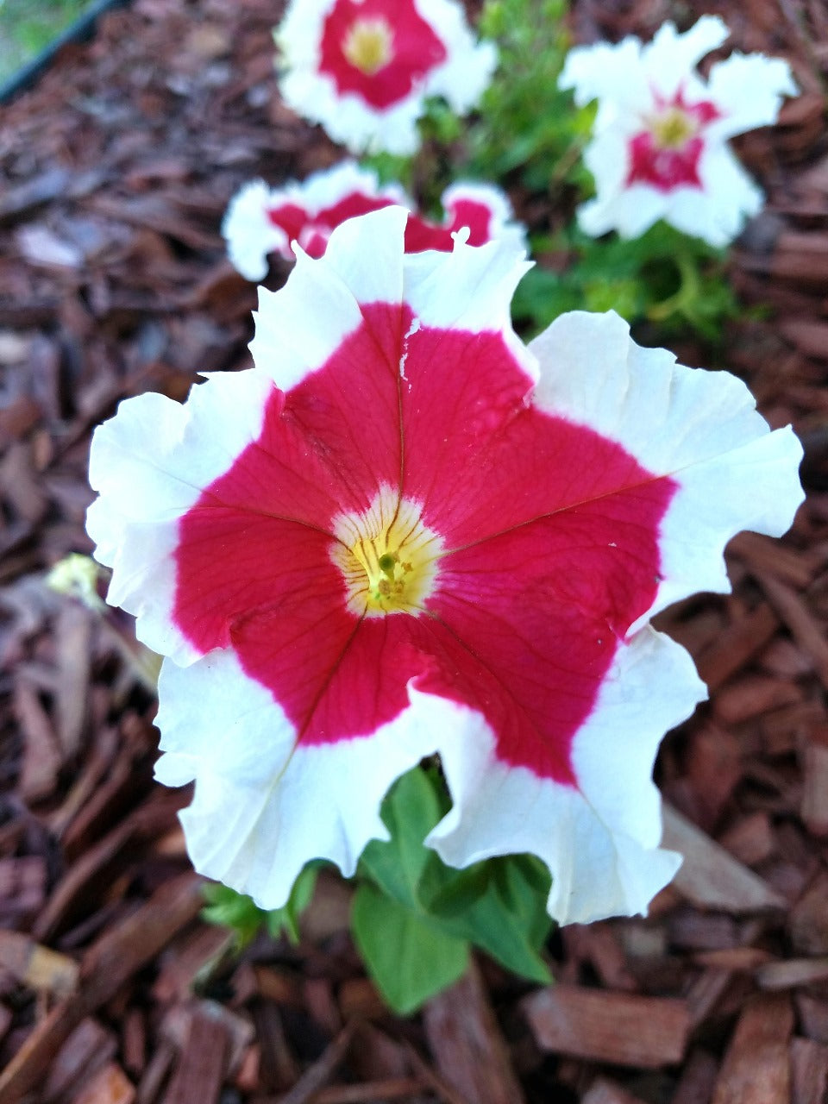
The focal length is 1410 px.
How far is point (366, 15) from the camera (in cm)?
29.9
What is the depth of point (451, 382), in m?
0.174
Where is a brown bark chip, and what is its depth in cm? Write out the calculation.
Location: (608, 1025)
Edges: (524, 1012), (686, 1038)
Size in the image = sqrt((686 - 524)^2 + (1038 - 1012)^2) = 164 px
True size: about 2.7 cm
Distance from the camera = focal length * true size / size in the image = 1410 * 2.7 / 164 = 23.2 cm
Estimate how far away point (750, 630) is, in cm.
27.0
